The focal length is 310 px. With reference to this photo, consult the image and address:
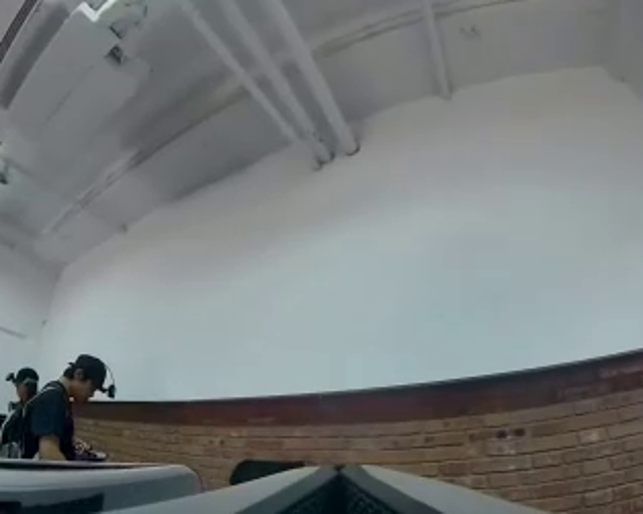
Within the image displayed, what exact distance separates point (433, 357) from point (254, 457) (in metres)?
1.03

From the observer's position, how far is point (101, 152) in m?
2.22

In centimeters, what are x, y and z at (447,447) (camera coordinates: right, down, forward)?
(49.9, 74.3, 101.2)

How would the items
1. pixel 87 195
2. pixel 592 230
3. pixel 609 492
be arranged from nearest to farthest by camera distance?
pixel 609 492
pixel 592 230
pixel 87 195

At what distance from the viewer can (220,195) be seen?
7.557 feet

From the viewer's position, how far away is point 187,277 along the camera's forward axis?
6.675ft

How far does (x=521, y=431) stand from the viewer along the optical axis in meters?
0.92

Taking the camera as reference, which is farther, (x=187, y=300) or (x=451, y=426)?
(x=187, y=300)

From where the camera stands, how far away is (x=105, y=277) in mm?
2687

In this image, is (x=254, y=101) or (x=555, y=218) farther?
(x=254, y=101)

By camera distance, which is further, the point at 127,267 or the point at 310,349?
the point at 127,267

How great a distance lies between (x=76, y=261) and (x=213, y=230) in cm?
252.9

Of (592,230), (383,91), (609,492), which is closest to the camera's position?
(609,492)

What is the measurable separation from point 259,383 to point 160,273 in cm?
131.7

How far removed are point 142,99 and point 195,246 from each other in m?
1.07

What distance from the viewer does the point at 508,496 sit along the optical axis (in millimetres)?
818

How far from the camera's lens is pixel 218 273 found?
1.90 metres

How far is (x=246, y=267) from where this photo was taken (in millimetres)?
1808

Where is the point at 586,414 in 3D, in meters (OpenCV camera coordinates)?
(1.013, 0.560, 0.833)

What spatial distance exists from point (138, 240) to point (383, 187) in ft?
7.31

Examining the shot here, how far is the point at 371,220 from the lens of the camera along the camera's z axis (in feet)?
5.13

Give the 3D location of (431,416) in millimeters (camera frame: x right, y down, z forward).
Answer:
(448, 644, 1101)

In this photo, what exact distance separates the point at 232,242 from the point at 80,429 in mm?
2259
